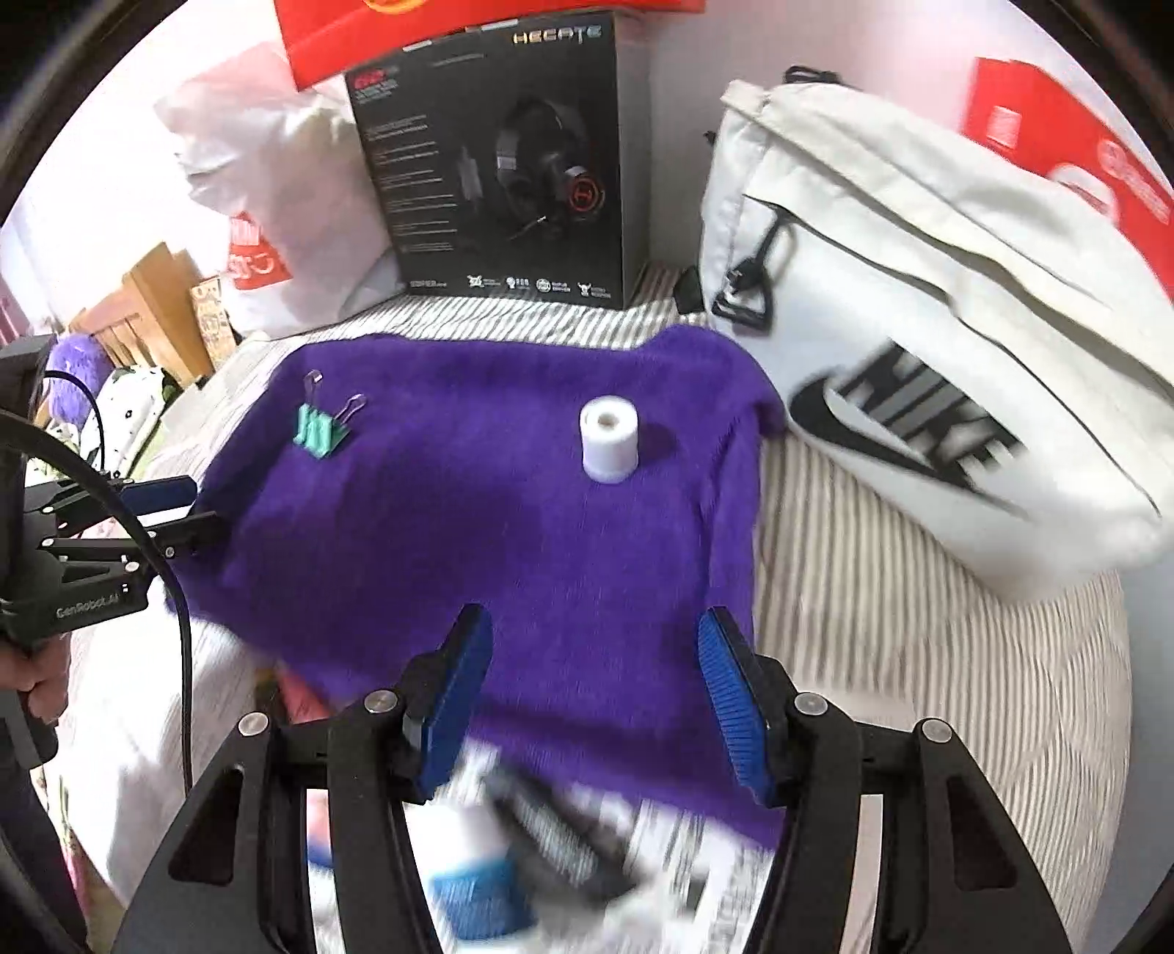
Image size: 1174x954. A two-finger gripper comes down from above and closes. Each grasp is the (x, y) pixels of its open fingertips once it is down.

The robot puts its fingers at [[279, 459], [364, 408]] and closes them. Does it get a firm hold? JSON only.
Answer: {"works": false, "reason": "slips"}

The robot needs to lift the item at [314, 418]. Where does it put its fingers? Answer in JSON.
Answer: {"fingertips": [[298, 419], [349, 448]]}

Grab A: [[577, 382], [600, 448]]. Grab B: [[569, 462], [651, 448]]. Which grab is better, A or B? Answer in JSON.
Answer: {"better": "B", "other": "finger_hits_object"}

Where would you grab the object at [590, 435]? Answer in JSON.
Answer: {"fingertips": [[564, 454], [657, 451]]}

